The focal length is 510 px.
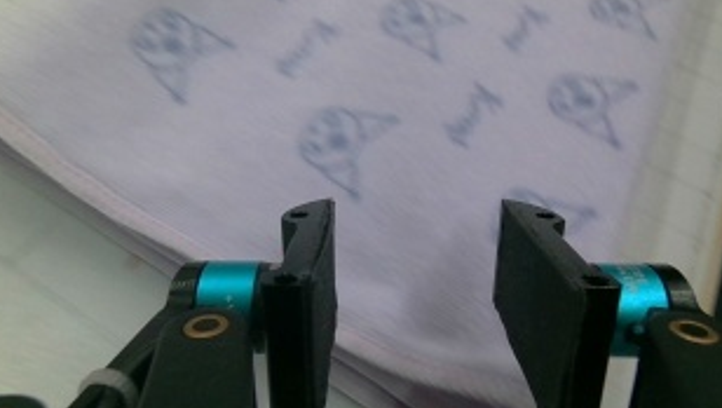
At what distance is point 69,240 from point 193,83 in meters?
0.063

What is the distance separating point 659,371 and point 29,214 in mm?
154

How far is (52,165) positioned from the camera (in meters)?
0.141

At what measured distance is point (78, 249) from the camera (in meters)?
0.138

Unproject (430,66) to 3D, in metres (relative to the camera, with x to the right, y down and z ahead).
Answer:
(0.025, -0.050, 0.188)

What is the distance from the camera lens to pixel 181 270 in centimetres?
8.1

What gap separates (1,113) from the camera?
0.476 ft

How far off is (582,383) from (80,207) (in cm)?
13.5

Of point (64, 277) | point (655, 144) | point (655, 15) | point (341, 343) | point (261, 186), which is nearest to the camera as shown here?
point (341, 343)

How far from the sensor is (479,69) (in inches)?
7.50

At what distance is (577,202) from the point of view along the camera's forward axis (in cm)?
16.2

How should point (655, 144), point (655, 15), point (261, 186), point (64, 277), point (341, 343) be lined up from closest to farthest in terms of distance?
point (341, 343), point (64, 277), point (261, 186), point (655, 144), point (655, 15)

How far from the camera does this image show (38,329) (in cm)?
12.5

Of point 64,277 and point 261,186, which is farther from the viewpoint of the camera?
point 261,186

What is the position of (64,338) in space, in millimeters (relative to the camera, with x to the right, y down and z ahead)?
(-73, 33, 125)

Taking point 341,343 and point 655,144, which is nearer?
point 341,343

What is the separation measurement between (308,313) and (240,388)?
1.8cm

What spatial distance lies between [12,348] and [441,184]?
124mm

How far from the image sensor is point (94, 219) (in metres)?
0.143

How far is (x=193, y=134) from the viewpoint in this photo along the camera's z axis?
0.159 m

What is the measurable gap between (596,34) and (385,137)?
110mm

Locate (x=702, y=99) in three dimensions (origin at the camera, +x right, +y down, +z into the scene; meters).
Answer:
(0.134, -0.041, 0.198)

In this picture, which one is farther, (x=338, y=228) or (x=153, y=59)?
(x=153, y=59)
